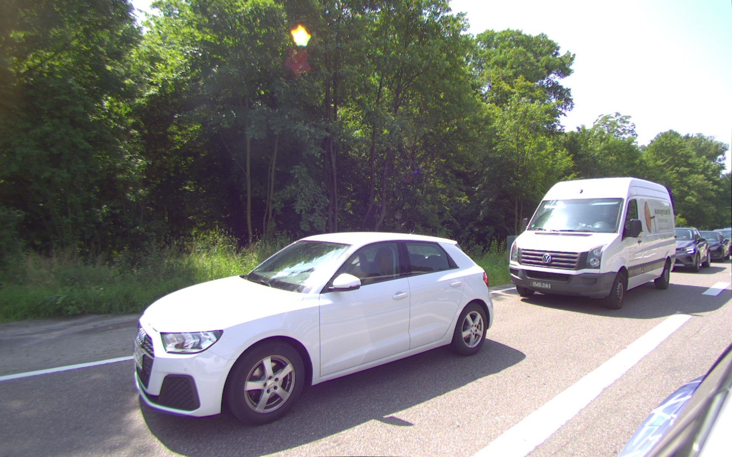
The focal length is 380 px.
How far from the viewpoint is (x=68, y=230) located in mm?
10250

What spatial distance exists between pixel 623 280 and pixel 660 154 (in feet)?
199

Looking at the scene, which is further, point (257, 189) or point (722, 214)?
point (722, 214)

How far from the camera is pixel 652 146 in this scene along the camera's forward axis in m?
54.4

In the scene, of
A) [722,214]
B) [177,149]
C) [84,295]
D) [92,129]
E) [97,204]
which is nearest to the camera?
[84,295]

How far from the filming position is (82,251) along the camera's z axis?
11.8 m

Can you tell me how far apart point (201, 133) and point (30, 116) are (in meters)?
5.54

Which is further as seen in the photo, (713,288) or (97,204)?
(97,204)

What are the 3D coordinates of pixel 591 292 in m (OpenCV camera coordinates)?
(4.11, 1.18, 6.76)

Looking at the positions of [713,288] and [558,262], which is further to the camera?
[713,288]

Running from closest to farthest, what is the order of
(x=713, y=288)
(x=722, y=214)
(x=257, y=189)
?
(x=713, y=288) < (x=257, y=189) < (x=722, y=214)

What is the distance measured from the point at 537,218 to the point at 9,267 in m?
11.1

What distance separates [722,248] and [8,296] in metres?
24.7

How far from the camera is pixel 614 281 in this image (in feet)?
22.3

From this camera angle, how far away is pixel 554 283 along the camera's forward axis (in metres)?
7.10

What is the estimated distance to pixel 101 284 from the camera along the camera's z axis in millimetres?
7652

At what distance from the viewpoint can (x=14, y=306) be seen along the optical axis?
19.8 feet

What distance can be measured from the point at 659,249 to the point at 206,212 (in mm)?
14739

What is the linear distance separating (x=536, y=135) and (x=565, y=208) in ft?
66.0

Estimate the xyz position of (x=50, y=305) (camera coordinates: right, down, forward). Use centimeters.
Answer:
(-503, 127, 614)

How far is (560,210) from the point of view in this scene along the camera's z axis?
8.84 m

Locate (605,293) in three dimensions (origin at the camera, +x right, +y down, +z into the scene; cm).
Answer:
(438, 119, 679)

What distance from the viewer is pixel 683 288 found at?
9338 mm
